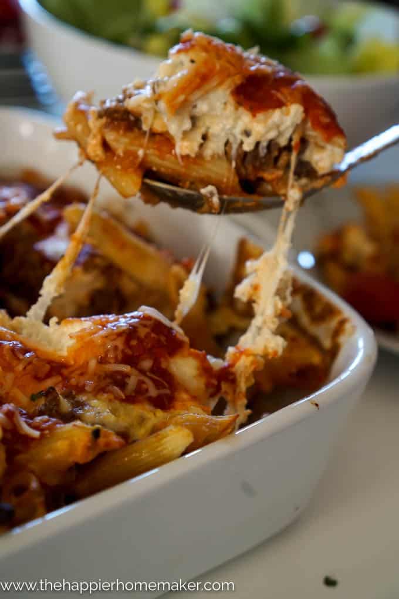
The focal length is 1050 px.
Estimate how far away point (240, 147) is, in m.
0.405
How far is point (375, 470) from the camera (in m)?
0.444
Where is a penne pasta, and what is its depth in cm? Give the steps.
Pixel: (133, 460)
Endpoints: (74, 487), (190, 432)
Span in the image = √((190 - 74)² + (487 - 432)²) = 128 px
Physical span ≈ 4.3 cm
Depth = focal length · physical span / span in the image = 1050 · 4.3 / 128 = 35.3 cm
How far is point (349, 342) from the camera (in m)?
0.419
